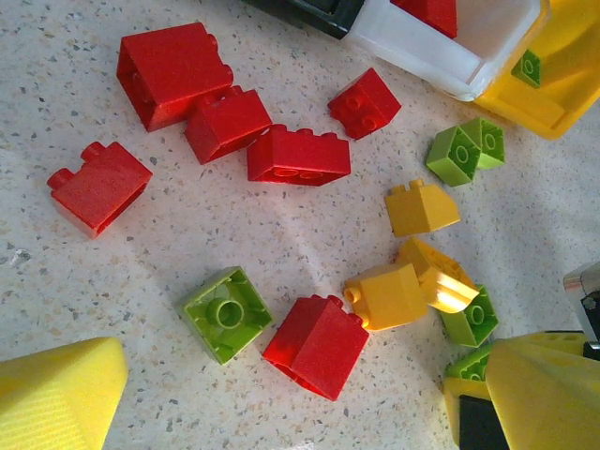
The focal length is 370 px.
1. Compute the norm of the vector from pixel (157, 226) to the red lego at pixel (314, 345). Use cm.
Roughly 9.4 cm in a straight line.
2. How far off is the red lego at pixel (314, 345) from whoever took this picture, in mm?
Close to 173 mm.
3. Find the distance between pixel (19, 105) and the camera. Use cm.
About 15.4 cm.
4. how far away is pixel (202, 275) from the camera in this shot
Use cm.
Its depth is about 18.2 cm.
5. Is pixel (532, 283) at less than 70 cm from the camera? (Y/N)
Y.
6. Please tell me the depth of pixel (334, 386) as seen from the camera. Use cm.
About 17.4 cm.
